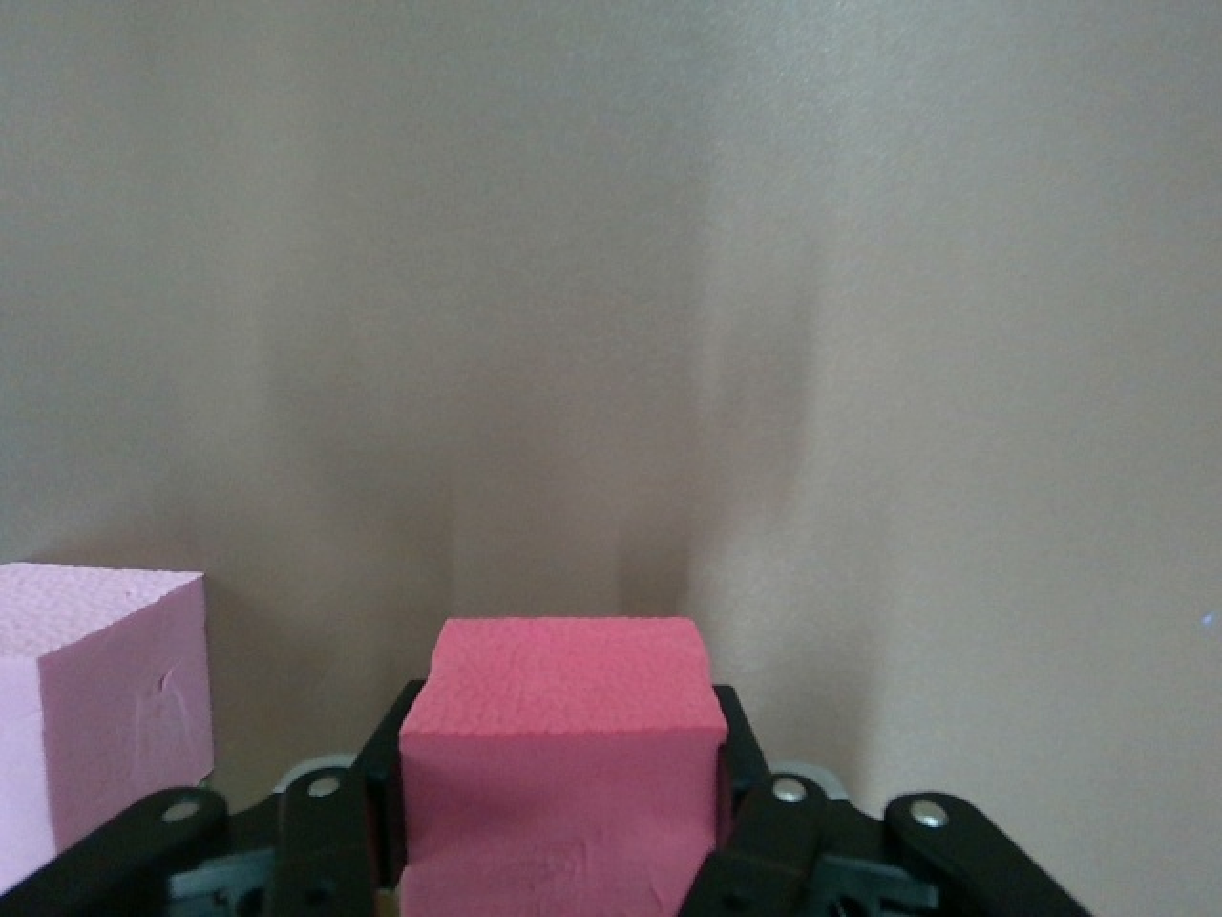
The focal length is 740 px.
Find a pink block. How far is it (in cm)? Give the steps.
Position in the image: (562, 740)
Edge pixels: (403, 767), (716, 767)
Size in pixels = 716 − 403 = 313 px
Actual size ≈ 5.4 cm
Distance = focal length × actual size ÷ size in pixels = 740 × 5.4 ÷ 313 = 12.8 cm
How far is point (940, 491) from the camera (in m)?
0.198
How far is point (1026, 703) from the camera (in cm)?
20.5
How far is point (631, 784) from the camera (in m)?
0.128
